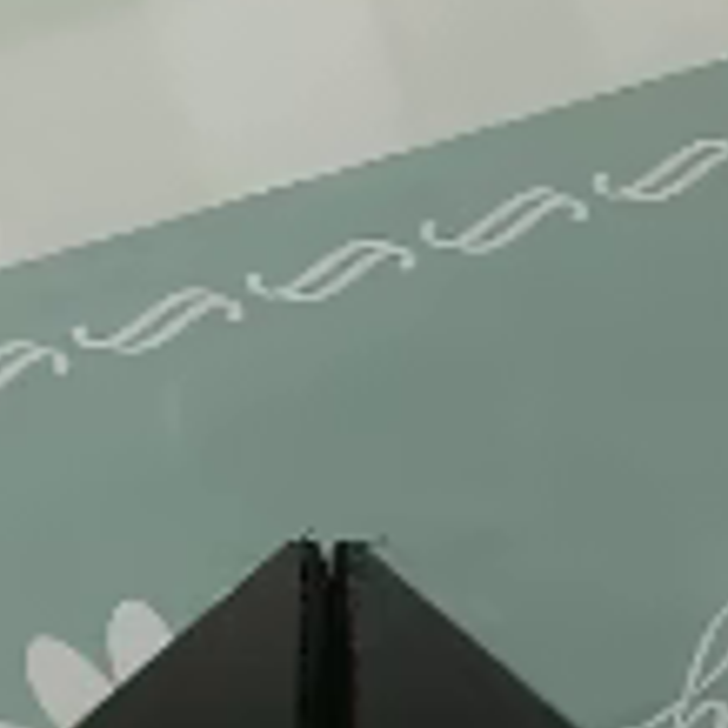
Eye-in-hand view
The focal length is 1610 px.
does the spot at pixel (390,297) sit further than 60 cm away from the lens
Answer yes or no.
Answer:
no
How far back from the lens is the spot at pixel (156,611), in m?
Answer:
It's about 0.322 m away.
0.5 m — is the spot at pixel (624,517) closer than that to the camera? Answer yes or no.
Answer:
yes
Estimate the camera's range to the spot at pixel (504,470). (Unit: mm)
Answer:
Maybe 324 mm.
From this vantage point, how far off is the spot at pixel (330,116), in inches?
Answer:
That's 11.9 in.
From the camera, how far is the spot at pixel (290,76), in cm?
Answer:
30.0 cm, roughly.
